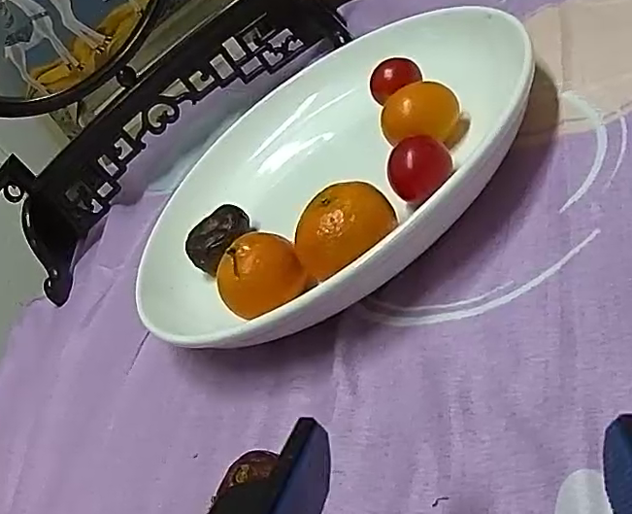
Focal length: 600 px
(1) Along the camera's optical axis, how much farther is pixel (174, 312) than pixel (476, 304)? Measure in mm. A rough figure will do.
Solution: 109
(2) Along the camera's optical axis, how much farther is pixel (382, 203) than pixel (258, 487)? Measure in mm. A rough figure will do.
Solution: 142
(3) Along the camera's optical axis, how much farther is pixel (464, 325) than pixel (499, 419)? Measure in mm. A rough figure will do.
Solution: 37
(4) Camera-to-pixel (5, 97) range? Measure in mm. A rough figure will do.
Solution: 526
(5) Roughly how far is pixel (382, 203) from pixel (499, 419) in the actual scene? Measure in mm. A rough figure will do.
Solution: 103
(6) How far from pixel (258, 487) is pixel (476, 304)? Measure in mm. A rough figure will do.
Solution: 136
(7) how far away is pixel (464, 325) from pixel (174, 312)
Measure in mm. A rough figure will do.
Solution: 174
